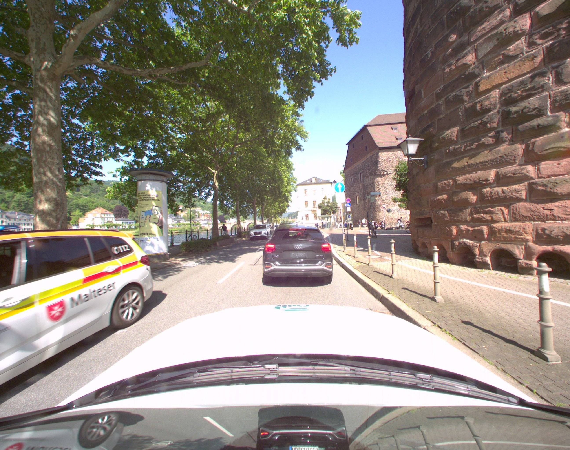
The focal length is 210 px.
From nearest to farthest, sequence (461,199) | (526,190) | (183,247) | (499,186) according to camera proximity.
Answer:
(526,190)
(499,186)
(461,199)
(183,247)

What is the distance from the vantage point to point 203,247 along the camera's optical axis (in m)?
14.1

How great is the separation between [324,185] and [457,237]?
64026 millimetres

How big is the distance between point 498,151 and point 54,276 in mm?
7978

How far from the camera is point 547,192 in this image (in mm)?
4212

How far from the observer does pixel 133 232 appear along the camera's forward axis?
4037 millimetres

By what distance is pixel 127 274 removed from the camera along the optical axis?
354 centimetres

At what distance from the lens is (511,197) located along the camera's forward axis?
182 inches

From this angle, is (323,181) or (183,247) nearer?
(183,247)

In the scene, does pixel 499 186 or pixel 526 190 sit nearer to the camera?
pixel 526 190

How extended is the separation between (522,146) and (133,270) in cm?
802

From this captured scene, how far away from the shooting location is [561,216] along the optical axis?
13.5ft

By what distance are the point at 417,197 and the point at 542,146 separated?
316cm

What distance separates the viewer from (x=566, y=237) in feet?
13.4

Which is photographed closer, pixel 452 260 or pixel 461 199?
pixel 461 199

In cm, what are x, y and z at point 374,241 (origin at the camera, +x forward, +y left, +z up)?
(1330, -531, -110)

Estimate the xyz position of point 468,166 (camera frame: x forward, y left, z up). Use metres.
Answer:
(5.34, -4.49, 1.43)

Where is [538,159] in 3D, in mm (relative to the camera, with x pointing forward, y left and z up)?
(4328, -5070, 1291)

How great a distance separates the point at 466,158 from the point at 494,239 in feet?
6.77

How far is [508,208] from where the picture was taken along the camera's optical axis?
15.5 ft

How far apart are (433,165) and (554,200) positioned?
2.66 m

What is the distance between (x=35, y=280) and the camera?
2133 mm

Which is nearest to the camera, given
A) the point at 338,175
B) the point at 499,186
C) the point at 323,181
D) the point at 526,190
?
the point at 526,190
